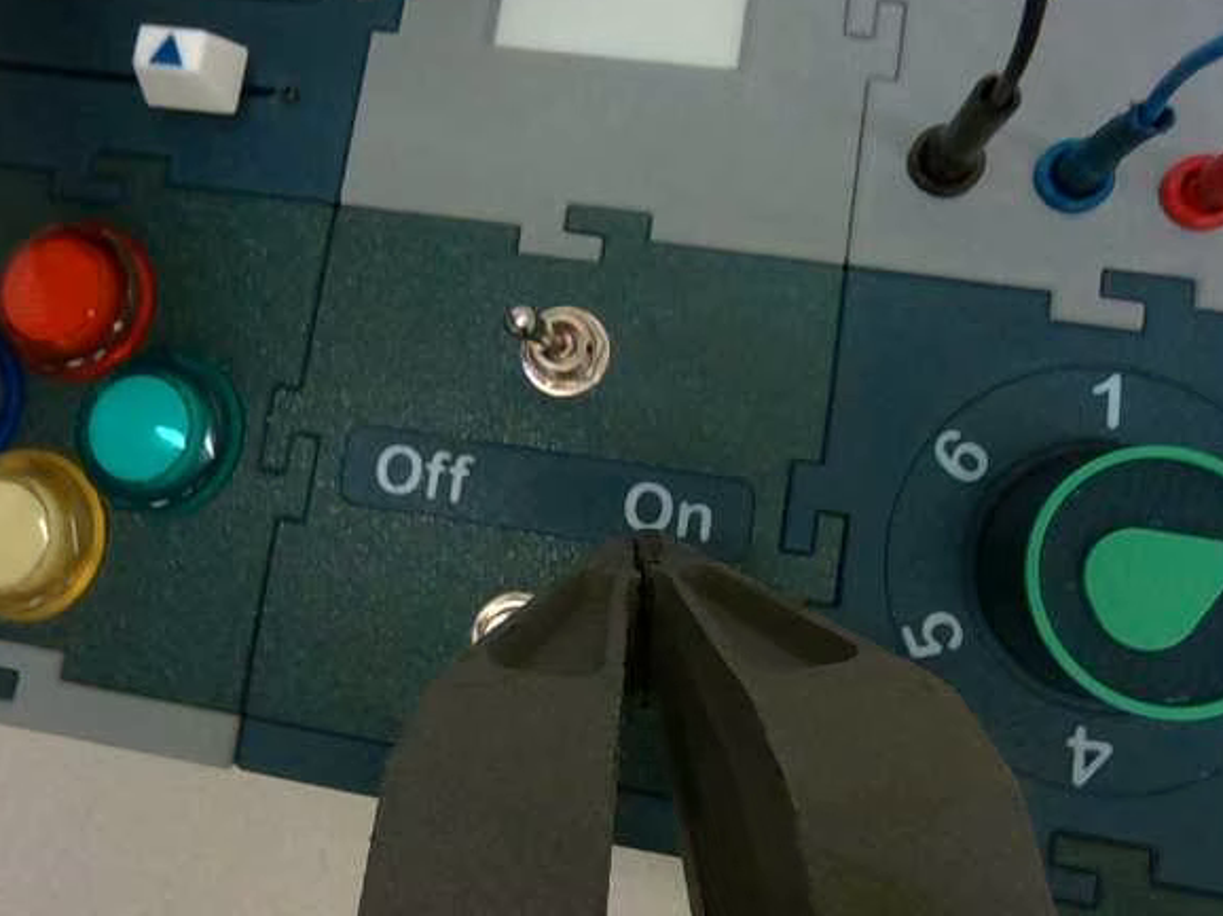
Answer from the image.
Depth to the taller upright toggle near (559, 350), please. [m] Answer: 0.170 m
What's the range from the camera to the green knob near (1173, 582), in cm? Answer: 13.6 cm
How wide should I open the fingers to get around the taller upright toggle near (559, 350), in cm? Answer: 1.7 cm
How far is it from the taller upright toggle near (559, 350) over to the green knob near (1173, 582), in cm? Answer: 10.7 cm
